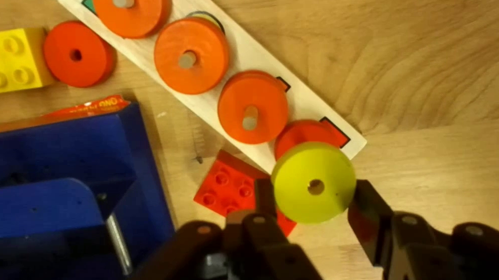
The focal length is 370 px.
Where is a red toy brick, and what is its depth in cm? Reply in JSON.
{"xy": [225, 185], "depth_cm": 22.3}
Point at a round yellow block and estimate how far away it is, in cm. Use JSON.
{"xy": [305, 203], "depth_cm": 16.0}
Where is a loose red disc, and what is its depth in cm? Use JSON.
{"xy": [75, 65], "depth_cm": 21.0}
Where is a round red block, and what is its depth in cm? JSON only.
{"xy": [303, 132], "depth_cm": 20.5}
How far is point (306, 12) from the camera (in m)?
0.20
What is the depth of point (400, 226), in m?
0.12
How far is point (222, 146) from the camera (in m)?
0.23
